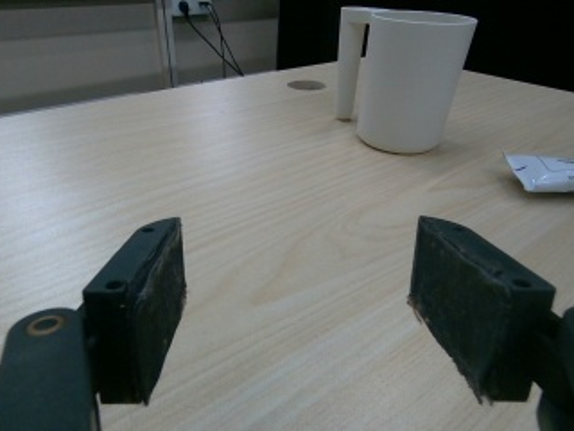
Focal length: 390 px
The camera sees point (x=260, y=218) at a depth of 0.232 m.
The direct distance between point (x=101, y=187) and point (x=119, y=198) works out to 0.022 m.
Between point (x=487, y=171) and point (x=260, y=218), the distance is 0.181 m.
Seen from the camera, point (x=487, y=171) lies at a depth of 0.297 m.
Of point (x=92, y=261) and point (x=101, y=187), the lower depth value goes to point (x=92, y=261).
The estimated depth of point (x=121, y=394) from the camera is 0.069 m.
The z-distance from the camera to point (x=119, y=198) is 0.243 m.
